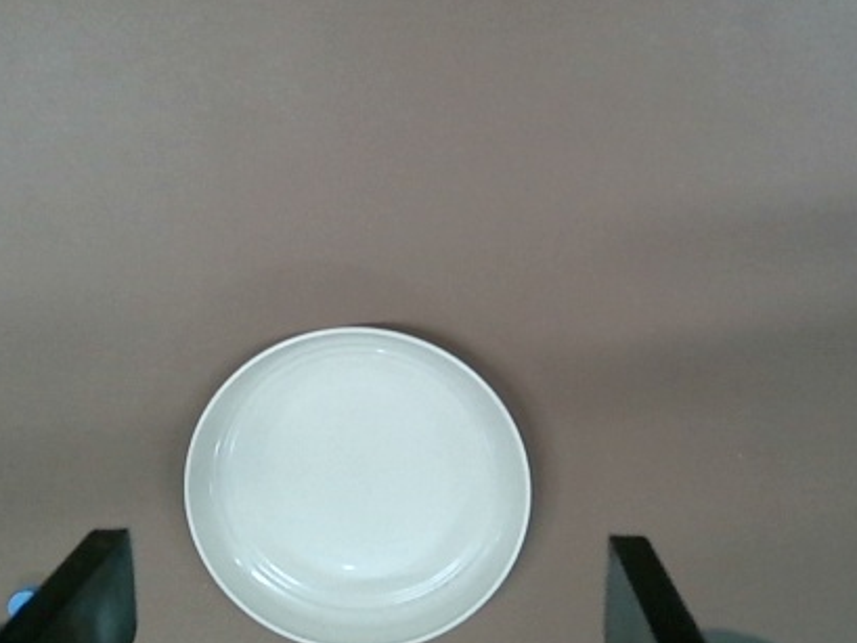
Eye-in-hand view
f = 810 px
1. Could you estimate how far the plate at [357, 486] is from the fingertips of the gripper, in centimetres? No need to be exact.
Around 32 centimetres
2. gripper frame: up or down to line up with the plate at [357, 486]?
Down
